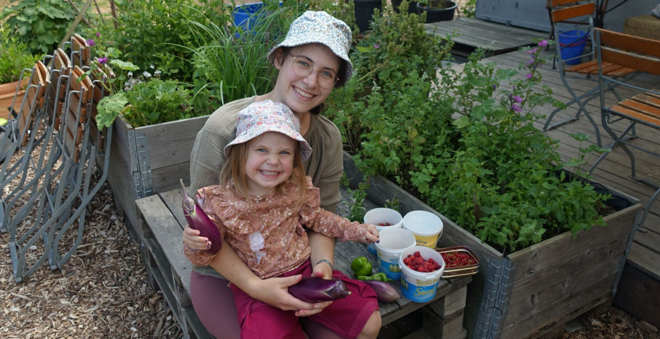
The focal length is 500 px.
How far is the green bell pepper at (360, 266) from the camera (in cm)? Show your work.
Edge pixels: (350, 266), (372, 266)
Physical size ≈ 9.5 cm
Size in pixels = 372 − 350 = 22 px
Depth = focal length × physical size ÷ size in pixels = 500 × 9.5 ÷ 22 = 215.9 cm
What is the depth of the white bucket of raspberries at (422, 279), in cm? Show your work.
Edge pixels: (421, 246), (421, 303)
Physical size ≈ 22.7 cm
Size in pixels = 303 − 246 = 57 px
Depth = focal length × physical size ÷ size in pixels = 500 × 22.7 ÷ 57 = 199.1 cm
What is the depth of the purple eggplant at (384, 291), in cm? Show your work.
Edge pixels: (363, 281), (400, 297)
Physical size ≈ 16.3 cm
Size in pixels = √((400 − 363)² + (297 − 281)²) = 40 px
Depth = focal length × physical size ÷ size in pixels = 500 × 16.3 ÷ 40 = 203.8 cm
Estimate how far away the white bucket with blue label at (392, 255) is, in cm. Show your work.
Edge pixels: (395, 227), (395, 280)
Physical size ≈ 23.0 cm
Size in pixels = 280 − 227 = 53 px
Depth = focal length × physical size ÷ size in pixels = 500 × 23.0 ÷ 53 = 217.0 cm
